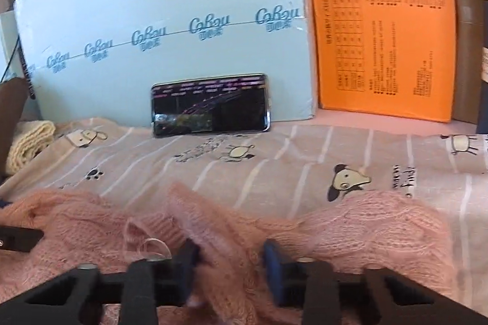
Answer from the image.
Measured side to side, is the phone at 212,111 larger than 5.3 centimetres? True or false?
true
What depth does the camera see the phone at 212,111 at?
I'd estimate 0.396 metres.
